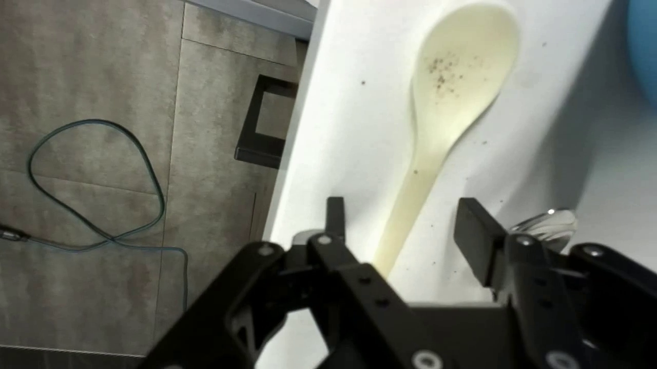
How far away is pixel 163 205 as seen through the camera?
1.13 meters

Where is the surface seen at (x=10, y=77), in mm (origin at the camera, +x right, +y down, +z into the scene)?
(-778, -263, 914)

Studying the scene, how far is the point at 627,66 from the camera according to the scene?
15.1 centimetres

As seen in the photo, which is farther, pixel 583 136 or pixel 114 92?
pixel 114 92

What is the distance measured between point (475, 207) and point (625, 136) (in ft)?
0.26

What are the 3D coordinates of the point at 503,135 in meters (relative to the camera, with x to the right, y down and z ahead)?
(0.073, -0.021, 0.160)

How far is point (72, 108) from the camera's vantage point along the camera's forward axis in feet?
3.17

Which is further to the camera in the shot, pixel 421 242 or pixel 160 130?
pixel 160 130

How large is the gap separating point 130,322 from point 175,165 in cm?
67.8

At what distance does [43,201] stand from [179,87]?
1.783ft

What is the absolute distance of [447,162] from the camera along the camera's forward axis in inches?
6.42

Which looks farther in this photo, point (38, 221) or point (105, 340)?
point (105, 340)

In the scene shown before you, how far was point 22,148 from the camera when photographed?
3.293 ft

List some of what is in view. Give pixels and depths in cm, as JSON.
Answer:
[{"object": "metal utensil", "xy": [549, 225], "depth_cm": 15.7}, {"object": "pale cream spoon", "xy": [466, 56], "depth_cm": 14.2}]

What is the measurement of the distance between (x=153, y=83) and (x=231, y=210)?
0.42m

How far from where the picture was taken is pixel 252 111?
1.059 feet

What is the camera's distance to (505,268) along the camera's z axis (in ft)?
0.38

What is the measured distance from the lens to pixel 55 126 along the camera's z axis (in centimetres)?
98.4
